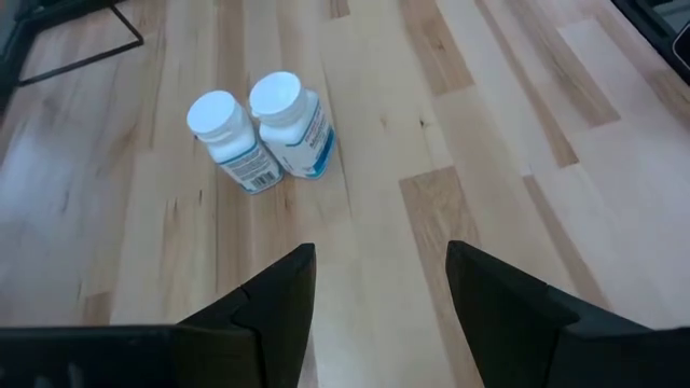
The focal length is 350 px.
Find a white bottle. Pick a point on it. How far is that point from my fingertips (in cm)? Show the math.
Where the fingertips would meet: at (380, 258), depth: about 11.0 cm
White bottle: at (219, 122), depth: about 24.7 cm
Ahead = object depth - fingertip depth = 24.7 - 11.0 = 13.7 cm
Right of the fingertips: about -10.1 cm
Down from the fingertips: about -7.2 cm
Straight-line distance = sqrt(ahead^2 + right^2 + down^2) = sqrt(13.7^2 + (-10.1)^2 + (-7.2)^2) = 18.5 cm
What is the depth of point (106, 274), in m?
0.313
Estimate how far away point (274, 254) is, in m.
0.282
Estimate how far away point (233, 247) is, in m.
0.294
